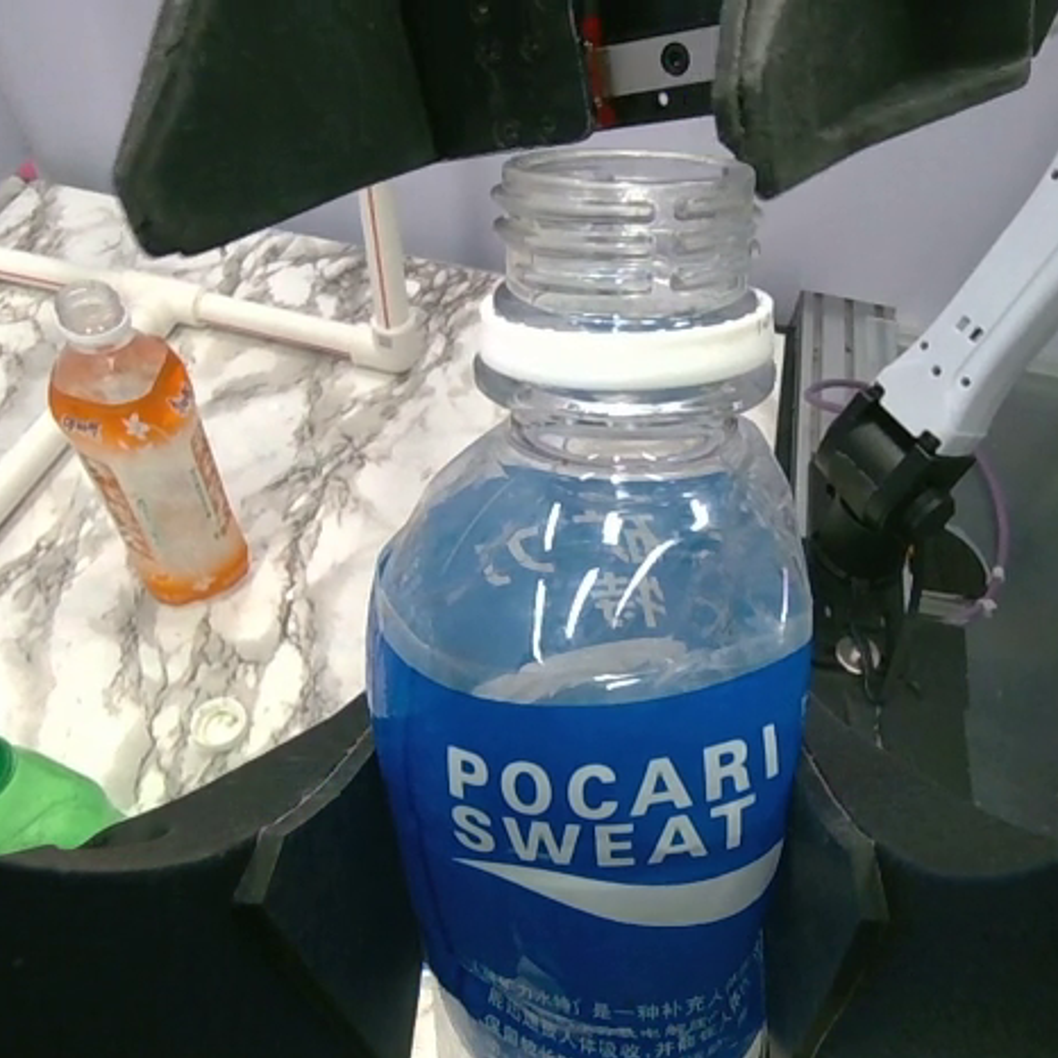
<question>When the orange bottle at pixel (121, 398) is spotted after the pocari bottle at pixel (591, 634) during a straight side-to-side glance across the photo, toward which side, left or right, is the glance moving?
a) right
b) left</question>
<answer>b)</answer>
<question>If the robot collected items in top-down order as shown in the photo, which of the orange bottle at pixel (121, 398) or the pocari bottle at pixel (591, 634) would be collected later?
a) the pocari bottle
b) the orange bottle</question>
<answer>a)</answer>
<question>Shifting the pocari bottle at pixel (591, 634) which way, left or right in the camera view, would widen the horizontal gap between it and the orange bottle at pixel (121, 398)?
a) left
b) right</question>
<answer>b)</answer>
